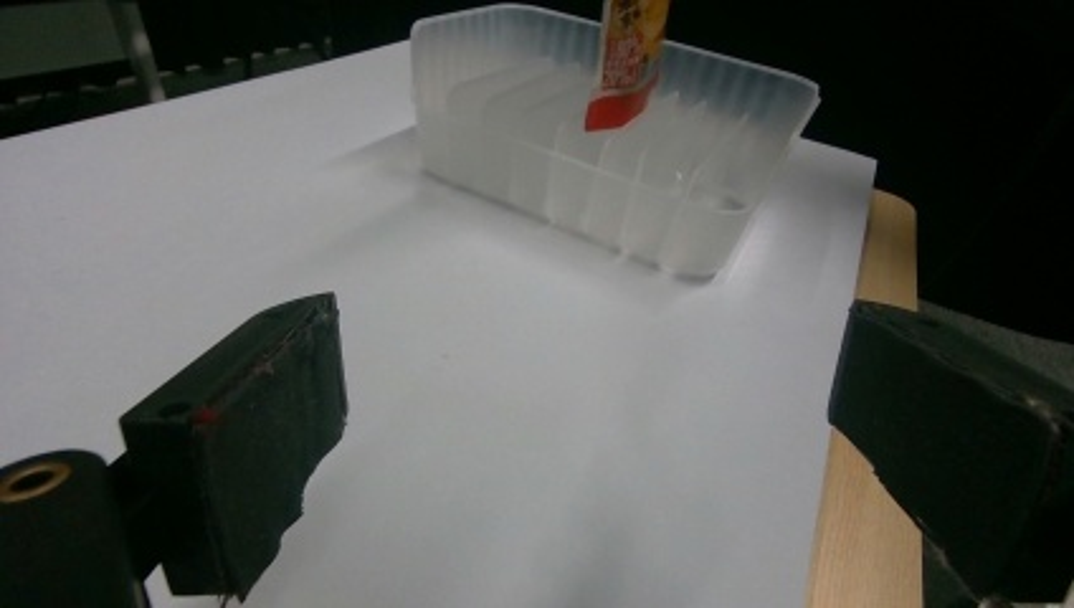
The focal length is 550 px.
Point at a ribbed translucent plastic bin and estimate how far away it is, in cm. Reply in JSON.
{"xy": [654, 183], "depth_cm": 29.5}
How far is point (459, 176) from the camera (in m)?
0.358
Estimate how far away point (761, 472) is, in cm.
22.0
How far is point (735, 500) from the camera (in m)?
0.209
